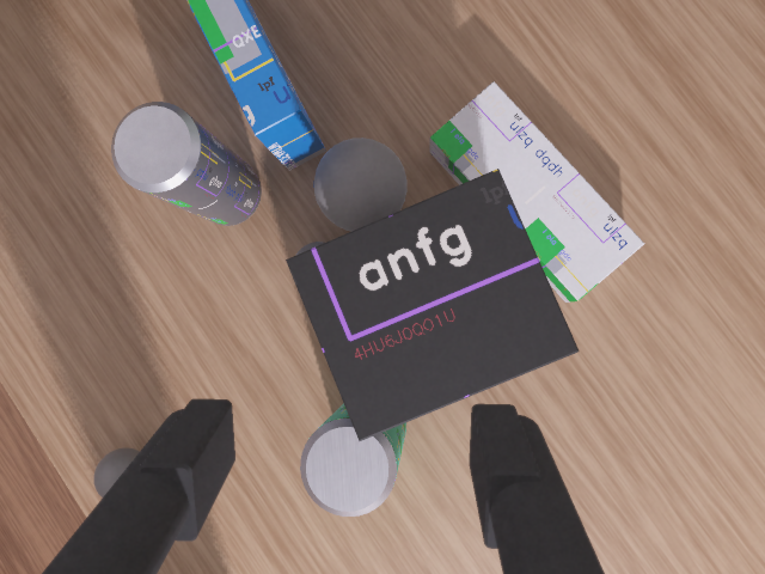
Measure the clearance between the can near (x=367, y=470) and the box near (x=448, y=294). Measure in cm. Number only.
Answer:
1.1
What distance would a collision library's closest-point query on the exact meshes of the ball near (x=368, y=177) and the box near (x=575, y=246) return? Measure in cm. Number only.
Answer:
2.6
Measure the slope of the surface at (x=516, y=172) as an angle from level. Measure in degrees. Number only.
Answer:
0
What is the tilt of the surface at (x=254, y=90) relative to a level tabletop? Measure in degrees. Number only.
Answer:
0
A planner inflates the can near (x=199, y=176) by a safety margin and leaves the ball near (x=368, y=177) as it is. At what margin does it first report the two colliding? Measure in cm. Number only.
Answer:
4.8
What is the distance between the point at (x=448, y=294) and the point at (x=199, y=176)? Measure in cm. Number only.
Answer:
19.3
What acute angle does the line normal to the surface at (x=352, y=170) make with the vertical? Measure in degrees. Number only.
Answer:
7
